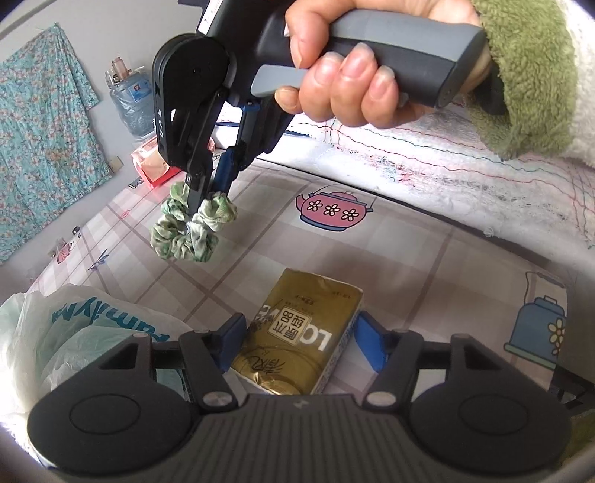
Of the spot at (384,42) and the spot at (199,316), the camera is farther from the spot at (199,316).
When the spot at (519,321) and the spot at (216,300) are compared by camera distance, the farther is the spot at (216,300).
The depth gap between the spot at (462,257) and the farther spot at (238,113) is twenty centimetres.
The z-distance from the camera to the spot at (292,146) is thirty-three centimetres.
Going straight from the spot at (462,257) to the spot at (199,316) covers twenty-one centimetres.
